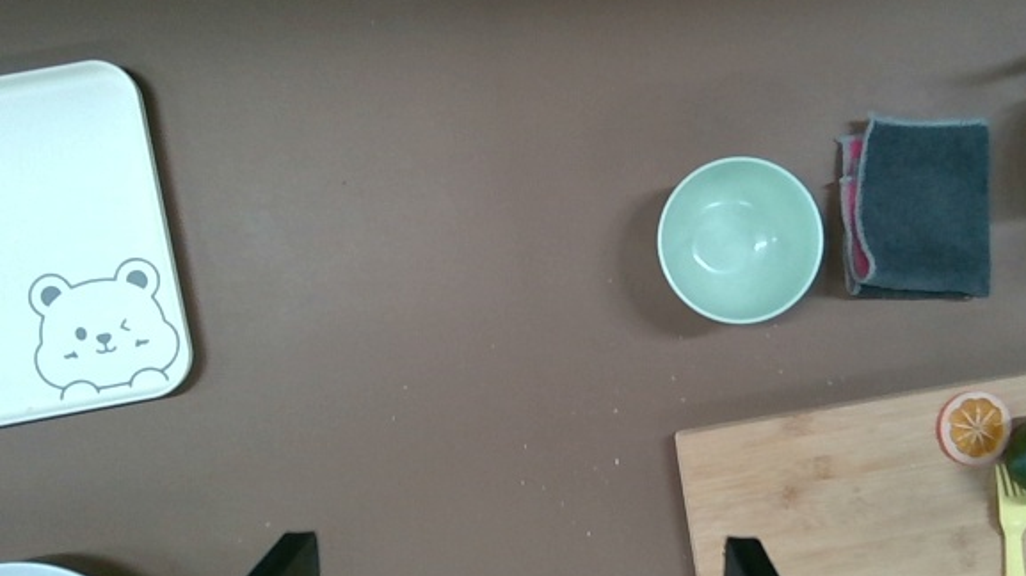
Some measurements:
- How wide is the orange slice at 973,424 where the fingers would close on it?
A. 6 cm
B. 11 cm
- A
